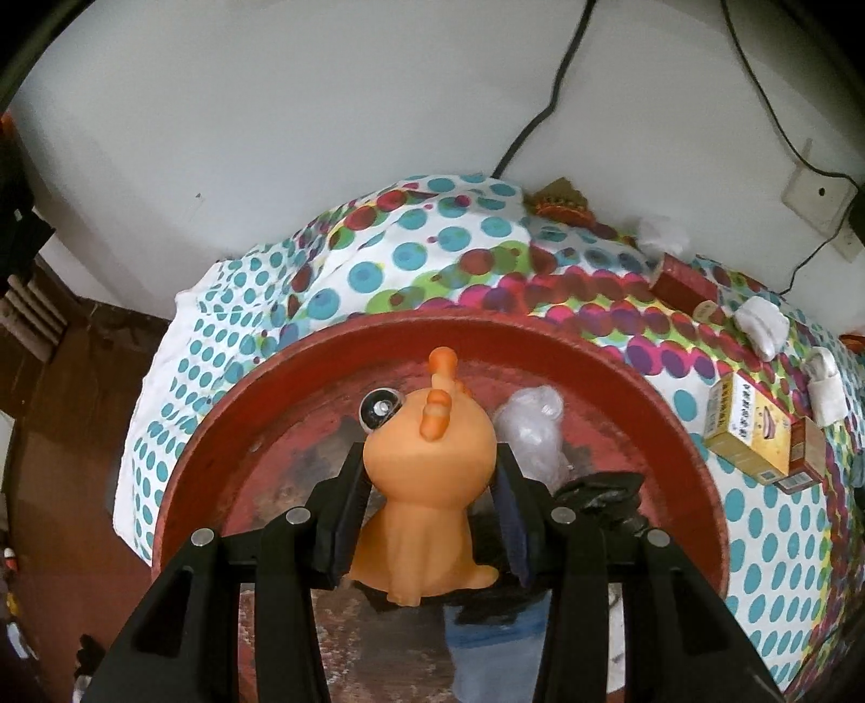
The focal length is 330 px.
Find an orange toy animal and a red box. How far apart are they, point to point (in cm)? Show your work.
Orange toy animal: at (427, 487), depth ≈ 9.3 cm
Red box: at (681, 282), depth ≈ 20.6 cm
Offset in the image plane ≈ 22.8 cm
Depth offset = 20.6 - 9.3 = 11.3 cm
Distance = √(offset in the image plane² + depth offset²) = √(22.8² + 11.3²) = 25.4 cm
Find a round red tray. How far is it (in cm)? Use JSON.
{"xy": [541, 341], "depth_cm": 17.8}
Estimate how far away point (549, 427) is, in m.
0.15
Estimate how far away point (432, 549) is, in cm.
8.9
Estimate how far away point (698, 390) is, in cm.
19.1
